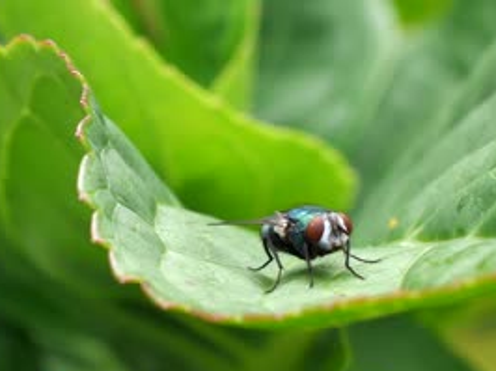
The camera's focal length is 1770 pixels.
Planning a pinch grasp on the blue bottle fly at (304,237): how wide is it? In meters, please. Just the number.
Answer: 0.006
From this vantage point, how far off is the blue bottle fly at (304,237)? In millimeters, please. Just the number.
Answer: 124
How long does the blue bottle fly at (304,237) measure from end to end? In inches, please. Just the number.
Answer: 0.5
